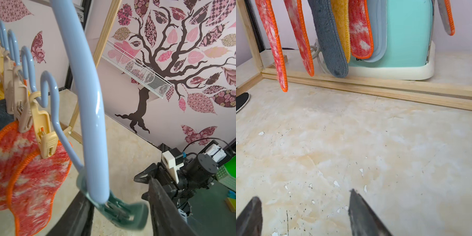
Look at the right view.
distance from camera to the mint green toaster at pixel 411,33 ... 15 inches.
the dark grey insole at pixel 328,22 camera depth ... 11 inches.
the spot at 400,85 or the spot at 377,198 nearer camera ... The spot at 377,198.
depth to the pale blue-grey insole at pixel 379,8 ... 14 inches.
